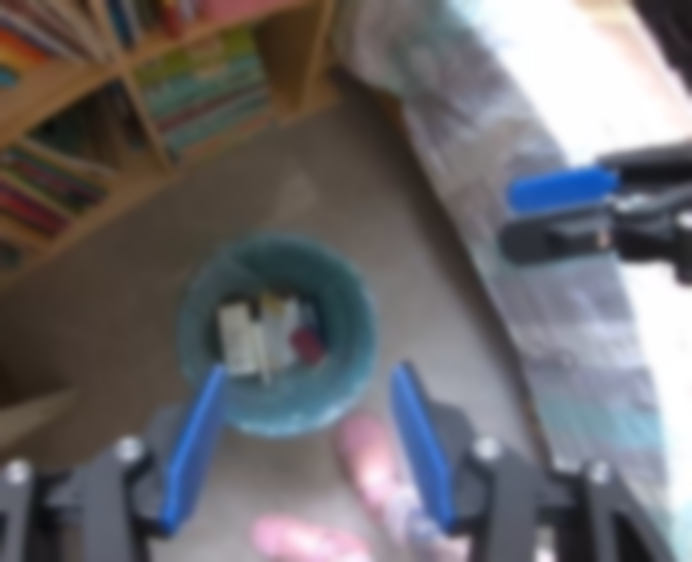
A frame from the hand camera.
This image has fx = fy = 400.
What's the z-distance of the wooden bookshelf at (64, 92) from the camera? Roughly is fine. Estimated at 32 centimetres.
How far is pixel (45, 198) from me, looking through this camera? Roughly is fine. Depth: 50 centimetres.
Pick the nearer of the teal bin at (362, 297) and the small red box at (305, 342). The teal bin, I think.
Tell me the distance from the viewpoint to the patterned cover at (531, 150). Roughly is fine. The camera is 44 centimetres from the patterned cover at (531, 150).
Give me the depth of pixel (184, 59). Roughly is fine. Pixel (184, 59) sits about 48 centimetres away.
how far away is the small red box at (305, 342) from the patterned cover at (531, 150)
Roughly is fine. ~42 centimetres
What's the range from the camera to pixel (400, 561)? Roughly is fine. Maybe 70 centimetres.
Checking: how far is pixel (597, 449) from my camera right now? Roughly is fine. Looks like 56 centimetres.
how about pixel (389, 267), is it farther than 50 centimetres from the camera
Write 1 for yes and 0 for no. 1
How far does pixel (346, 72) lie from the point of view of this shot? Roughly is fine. I'd estimate 81 centimetres.
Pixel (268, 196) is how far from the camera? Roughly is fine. Close to 74 centimetres.
